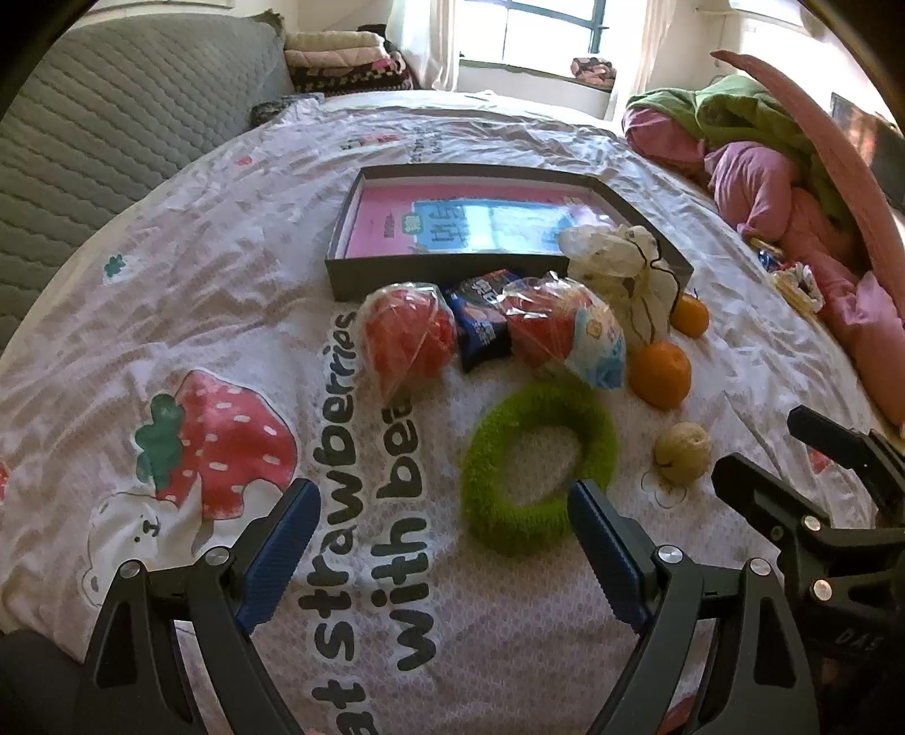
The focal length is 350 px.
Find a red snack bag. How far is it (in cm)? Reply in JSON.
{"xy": [410, 342], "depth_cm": 15.4}
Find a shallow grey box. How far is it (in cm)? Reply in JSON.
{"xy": [453, 275], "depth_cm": 23.1}
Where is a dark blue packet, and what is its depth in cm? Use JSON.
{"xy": [481, 325], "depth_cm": 19.8}
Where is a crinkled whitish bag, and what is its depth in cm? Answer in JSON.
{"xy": [623, 266], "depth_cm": 18.4}
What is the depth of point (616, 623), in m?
0.111
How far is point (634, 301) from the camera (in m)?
0.196
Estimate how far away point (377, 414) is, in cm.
17.6
